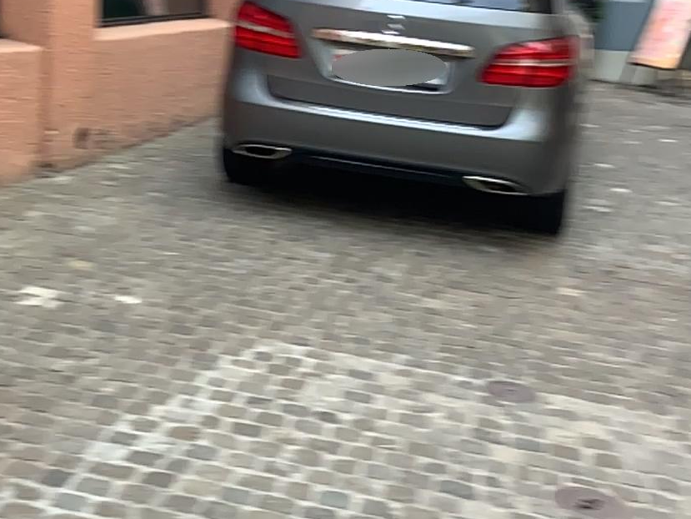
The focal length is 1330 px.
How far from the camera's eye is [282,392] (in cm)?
404

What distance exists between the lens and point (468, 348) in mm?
4726

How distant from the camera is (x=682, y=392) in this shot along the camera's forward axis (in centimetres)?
458

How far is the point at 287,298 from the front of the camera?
4.98 m

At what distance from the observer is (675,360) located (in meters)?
4.91

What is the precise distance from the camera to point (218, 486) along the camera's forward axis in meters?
3.34

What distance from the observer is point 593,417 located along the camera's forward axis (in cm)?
423
